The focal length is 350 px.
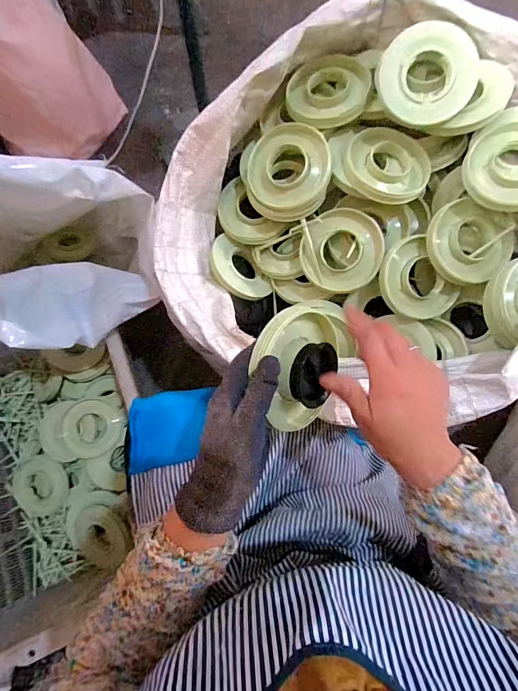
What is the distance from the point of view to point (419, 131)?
528 mm

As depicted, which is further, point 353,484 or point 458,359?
point 458,359

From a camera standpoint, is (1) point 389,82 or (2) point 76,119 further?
(2) point 76,119

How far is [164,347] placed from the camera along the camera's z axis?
92.1 cm

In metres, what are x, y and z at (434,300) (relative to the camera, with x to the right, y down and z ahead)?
(0.279, -0.072, 0.558)

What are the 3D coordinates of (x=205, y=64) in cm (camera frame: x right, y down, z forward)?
(-20.3, -107.0, 133.8)

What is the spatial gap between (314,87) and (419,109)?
0.562ft

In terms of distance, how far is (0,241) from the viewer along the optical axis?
843mm

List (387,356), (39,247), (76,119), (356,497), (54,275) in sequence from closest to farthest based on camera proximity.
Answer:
(387,356), (356,497), (54,275), (39,247), (76,119)

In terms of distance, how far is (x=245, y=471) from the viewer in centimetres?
28.6

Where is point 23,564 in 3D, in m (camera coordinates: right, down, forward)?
(-0.501, 0.466, 0.746)

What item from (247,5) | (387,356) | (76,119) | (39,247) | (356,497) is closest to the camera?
(387,356)

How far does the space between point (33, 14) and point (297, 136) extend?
0.746 meters

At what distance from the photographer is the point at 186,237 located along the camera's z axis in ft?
1.914

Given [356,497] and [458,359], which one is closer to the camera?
[356,497]

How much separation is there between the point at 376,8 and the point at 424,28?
84 millimetres

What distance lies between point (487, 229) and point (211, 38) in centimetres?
132.8

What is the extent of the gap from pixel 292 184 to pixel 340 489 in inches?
18.04

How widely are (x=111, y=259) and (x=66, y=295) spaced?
0.393m

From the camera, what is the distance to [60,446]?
798 mm

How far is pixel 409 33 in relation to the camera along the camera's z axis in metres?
0.496

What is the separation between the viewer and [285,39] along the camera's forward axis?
478 mm

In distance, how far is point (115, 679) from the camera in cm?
27.4
